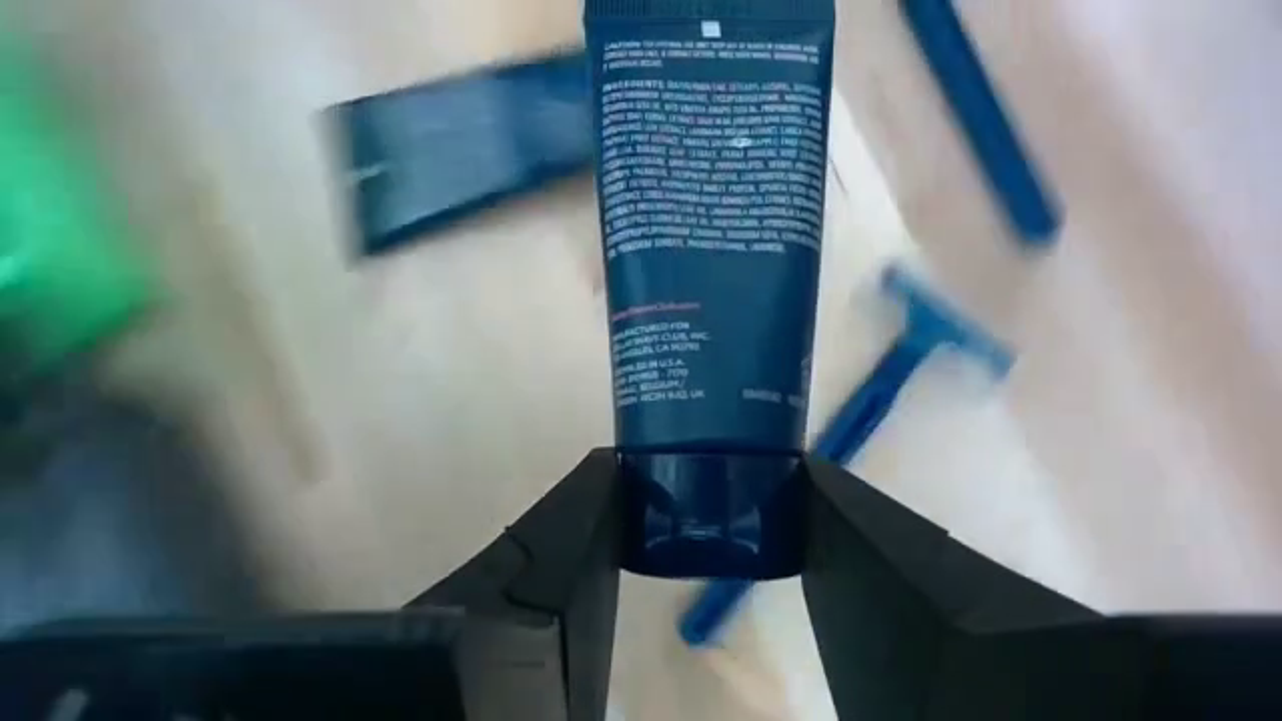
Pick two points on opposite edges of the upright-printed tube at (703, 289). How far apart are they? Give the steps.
Physical size ≈ 2.9 cm
Edges: (607, 289), (816, 289)
Size in pixels = 816 − 607 = 209 px
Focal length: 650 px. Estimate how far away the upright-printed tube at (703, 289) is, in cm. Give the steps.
Distance = focal length × physical size / size in pixels = 650 × 2.9 / 209 = 9.0 cm
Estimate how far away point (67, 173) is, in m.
0.175
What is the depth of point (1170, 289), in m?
0.183
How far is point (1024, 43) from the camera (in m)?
0.188
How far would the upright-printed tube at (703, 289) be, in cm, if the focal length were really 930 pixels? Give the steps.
Distance = focal length × physical size / size in pixels = 930 × 2.9 / 209 = 12.9 cm
